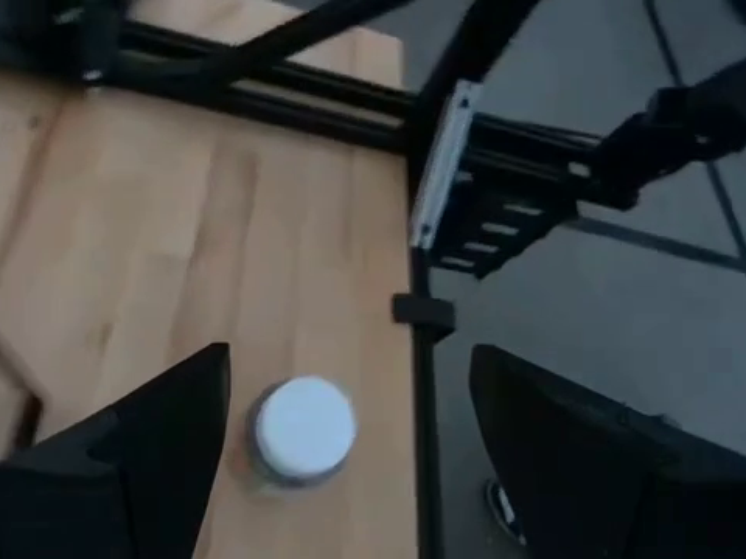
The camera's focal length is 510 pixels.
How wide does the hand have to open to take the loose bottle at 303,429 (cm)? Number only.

6.3

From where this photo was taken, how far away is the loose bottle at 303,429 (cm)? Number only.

26.4

